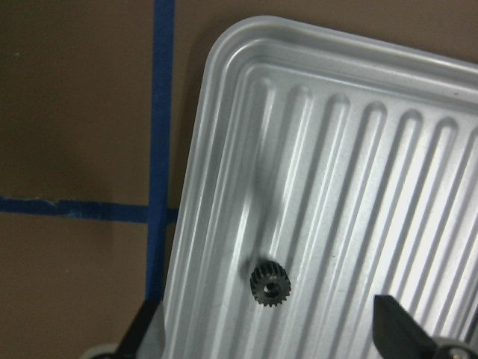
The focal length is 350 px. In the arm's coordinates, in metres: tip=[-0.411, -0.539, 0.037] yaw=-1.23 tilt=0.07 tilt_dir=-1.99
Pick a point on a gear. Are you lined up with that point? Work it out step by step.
Gear: pixel (269, 280)
Spot straight below the gripper: (260, 282)
Offset right in the picture ≈ 0.005 m
Offset up in the picture ≈ 0.001 m
Picture right, in the arm's axes = (cos(yaw), sin(yaw)) = (cos(-1.23), sin(-1.23)) = (0.334, -0.942)
Picture up, in the arm's axes = (-sin(yaw), cos(yaw)) = (0.942, 0.334)
Move = offset right × picture right + offset up × picture up = 0.005 × (0.334, -0.942) + 0.001 × (0.942, 0.334) = (0.003, -0.004) m
Goal = tip + move = (-0.411, -0.539) + (0.003, -0.004) = (-0.408, -0.543) m
Length of the move = √(0.003² + (-0.004)²) = 0.005 m
Lined up (within 0.02 m)? 0.005 < 0.02, so yes
